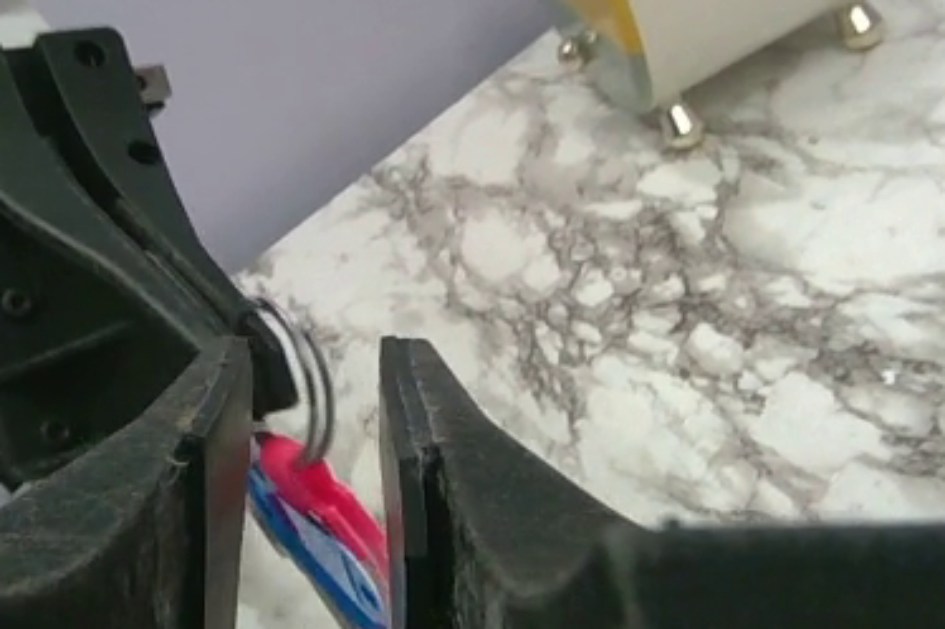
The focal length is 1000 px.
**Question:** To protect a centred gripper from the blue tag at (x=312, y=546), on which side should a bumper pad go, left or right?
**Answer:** left

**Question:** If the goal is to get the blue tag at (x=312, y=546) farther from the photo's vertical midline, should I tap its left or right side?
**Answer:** right

